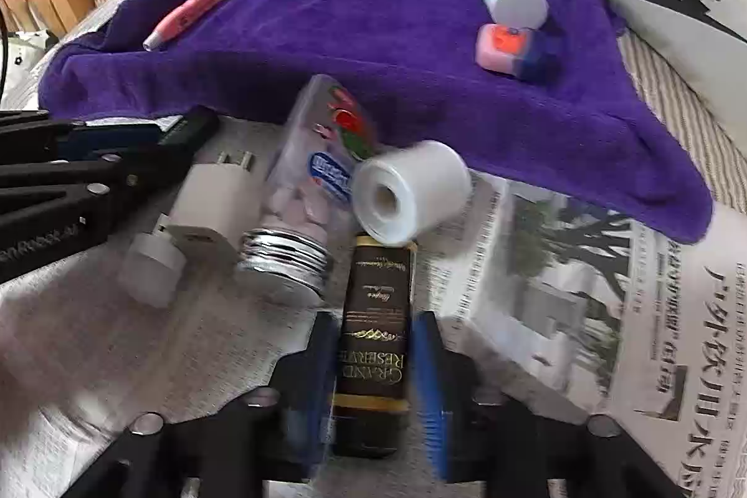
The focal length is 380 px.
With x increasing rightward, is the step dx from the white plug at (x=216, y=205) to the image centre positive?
yes
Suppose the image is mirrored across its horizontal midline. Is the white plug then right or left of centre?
left
